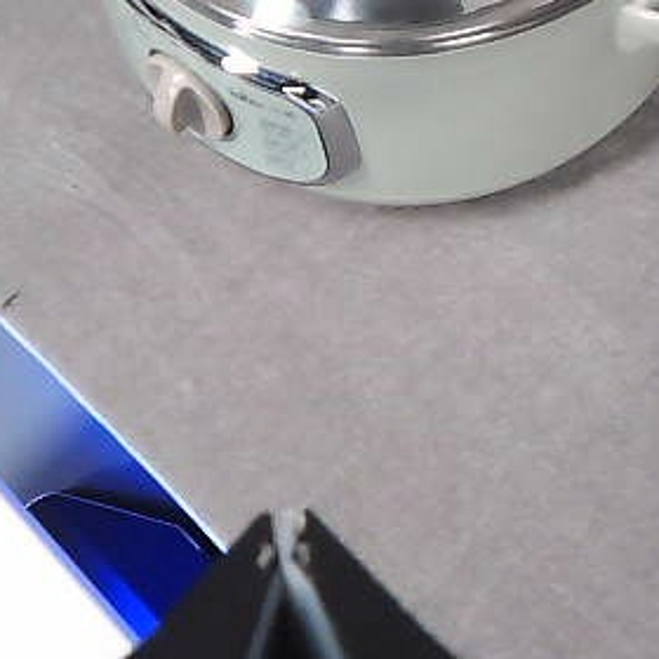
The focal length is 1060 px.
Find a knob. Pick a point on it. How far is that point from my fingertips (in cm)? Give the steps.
Where the fingertips would meet: pixel (285, 540), depth ≈ 13.4 cm
Knob: pixel (187, 104), depth ≈ 37.9 cm
Ahead = object depth − fingertip depth = 37.9 − 13.4 = 24.5 cm
Right of the fingertips ≈ -3.6 cm
Down from the fingertips ≈ -10.8 cm
Straight-line distance = √(ahead² + right² + down²) = √(24.5² + (-3.6)² + (-10.8)²) = 27.0 cm
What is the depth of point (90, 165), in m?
0.483
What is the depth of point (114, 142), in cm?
48.5
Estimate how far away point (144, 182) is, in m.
0.477
